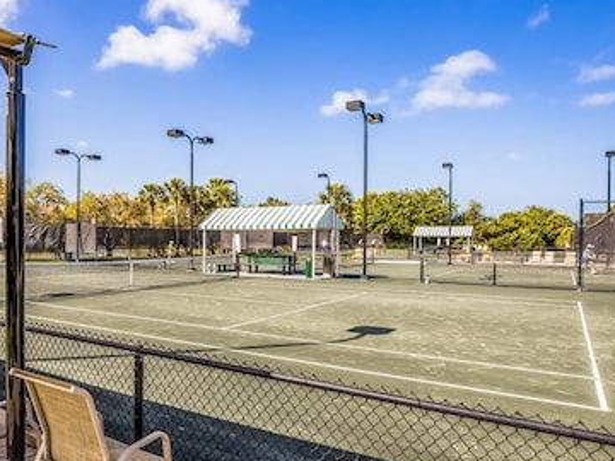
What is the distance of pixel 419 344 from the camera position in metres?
9.68

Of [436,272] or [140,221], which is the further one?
[140,221]

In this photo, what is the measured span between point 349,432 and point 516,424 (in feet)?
9.31

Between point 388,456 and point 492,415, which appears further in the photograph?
point 388,456

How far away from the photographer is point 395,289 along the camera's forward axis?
1940 cm

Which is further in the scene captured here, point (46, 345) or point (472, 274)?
point (472, 274)

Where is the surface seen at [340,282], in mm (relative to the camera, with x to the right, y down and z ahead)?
(1226, 2201, 21595)

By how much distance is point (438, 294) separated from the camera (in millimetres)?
18100

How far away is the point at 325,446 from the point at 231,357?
3429 mm

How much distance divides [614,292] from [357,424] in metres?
17.4

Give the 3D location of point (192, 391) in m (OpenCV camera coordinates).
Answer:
(-1.44, 2.00, 6.03)

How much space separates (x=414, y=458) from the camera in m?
4.65

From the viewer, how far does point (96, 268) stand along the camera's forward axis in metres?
25.2

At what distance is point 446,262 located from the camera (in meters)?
39.9

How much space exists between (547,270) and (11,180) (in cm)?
3321

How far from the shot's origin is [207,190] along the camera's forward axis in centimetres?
6658

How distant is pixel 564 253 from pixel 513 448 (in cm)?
4112

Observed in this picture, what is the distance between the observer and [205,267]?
1005 inches

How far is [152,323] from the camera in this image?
10427mm

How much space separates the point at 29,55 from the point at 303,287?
1686 centimetres

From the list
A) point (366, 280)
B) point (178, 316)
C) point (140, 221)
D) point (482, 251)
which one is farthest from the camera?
point (140, 221)

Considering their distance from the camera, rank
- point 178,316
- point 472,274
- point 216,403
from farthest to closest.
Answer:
point 472,274 → point 178,316 → point 216,403

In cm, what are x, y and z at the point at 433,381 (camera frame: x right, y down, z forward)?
(162, 205, 718)
